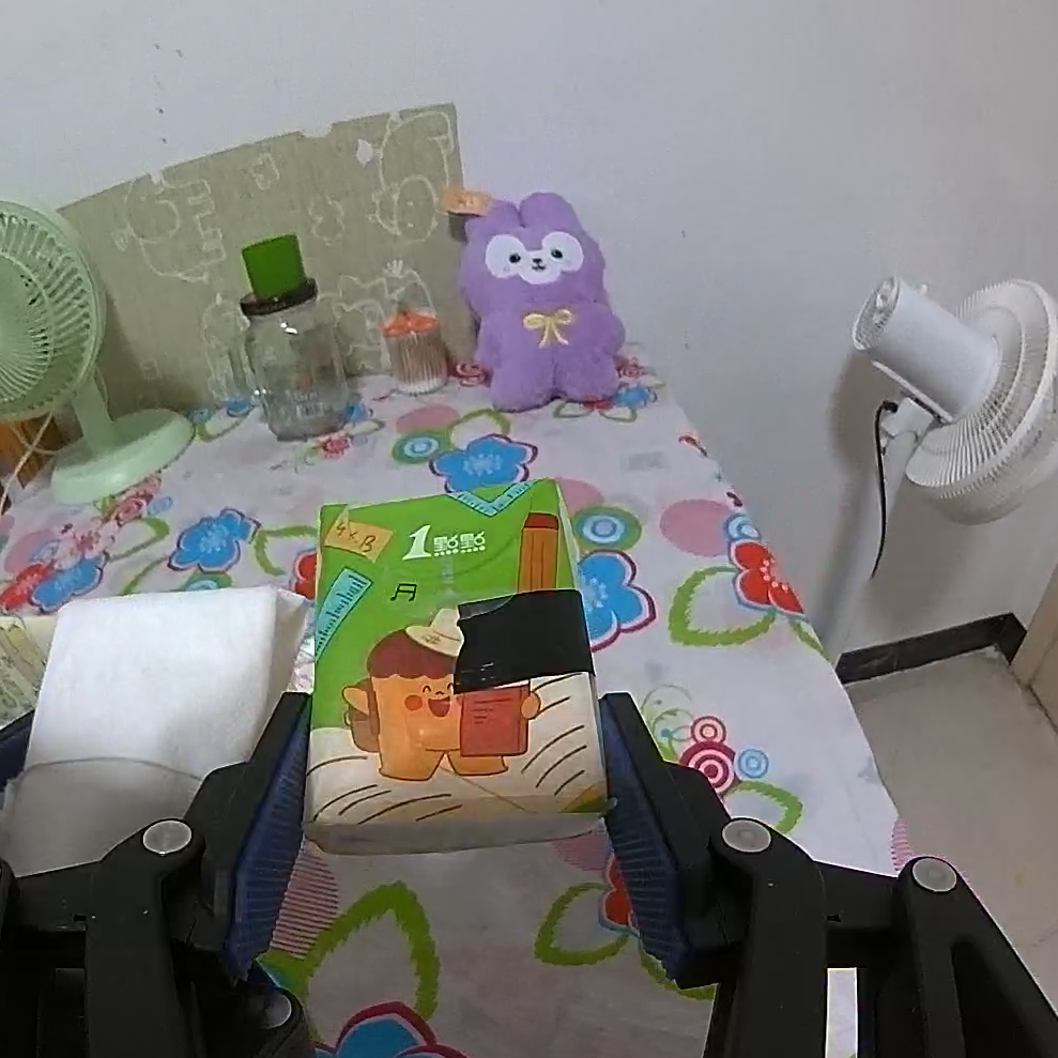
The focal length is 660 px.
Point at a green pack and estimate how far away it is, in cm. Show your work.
Pixel: (450, 695)
Opposite edges: (315, 685), (588, 654)
Apparent size = √((588 − 315)² + (685 − 654)²) = 275 px
True size ≈ 4.8 cm
Depth = focal length × true size ÷ apparent size = 660 × 4.8 ÷ 275 = 11.5 cm
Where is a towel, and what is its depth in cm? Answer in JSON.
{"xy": [159, 690], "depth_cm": 12.8}
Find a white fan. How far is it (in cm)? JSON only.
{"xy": [992, 377], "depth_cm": 49.0}
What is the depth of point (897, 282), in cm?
51.5
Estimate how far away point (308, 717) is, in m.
0.110
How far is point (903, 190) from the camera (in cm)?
56.5
